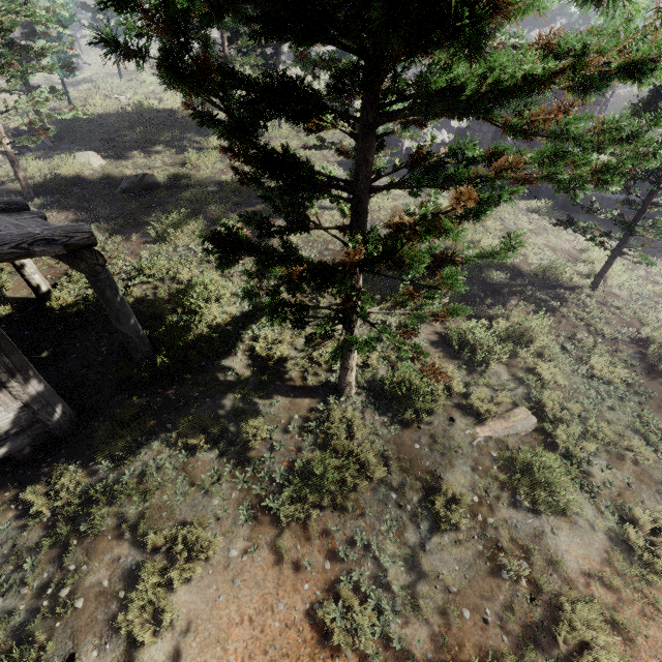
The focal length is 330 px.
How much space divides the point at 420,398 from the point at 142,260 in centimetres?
947

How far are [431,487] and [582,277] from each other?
10967 millimetres

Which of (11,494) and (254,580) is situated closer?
(254,580)

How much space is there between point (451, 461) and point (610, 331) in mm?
8025

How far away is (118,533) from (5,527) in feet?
6.34

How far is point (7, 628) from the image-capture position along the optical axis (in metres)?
4.54

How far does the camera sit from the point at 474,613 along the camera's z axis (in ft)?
16.2

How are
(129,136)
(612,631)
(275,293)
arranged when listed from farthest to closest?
1. (129,136)
2. (612,631)
3. (275,293)

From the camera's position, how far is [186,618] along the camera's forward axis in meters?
4.59

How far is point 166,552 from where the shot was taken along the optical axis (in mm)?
5121

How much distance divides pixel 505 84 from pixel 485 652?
732cm

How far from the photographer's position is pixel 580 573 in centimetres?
539

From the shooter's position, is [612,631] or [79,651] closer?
[79,651]

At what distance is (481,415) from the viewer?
762 centimetres

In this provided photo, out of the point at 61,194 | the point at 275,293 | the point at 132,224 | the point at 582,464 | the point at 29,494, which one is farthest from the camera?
the point at 61,194

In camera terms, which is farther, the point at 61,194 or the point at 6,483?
the point at 61,194

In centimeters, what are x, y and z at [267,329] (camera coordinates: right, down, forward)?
(-169, -4, 880)

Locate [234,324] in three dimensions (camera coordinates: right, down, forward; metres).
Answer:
(-2.69, -0.19, 9.20)

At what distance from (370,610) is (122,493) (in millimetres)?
4405

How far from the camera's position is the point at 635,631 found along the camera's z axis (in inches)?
191

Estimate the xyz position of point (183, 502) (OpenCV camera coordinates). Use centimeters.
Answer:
(-254, 295, 570)

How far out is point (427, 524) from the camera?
584cm

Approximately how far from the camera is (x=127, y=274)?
10609 mm
